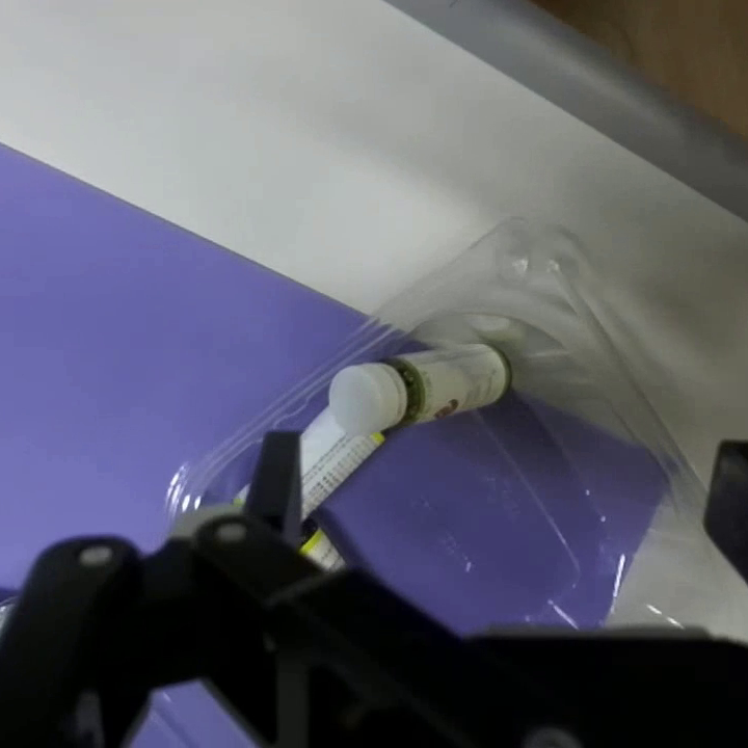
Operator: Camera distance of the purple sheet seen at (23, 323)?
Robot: 278 mm
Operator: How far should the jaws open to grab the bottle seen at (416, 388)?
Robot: 22 mm
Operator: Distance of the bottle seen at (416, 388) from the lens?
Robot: 240 mm
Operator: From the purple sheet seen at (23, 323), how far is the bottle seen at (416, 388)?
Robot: 148 mm
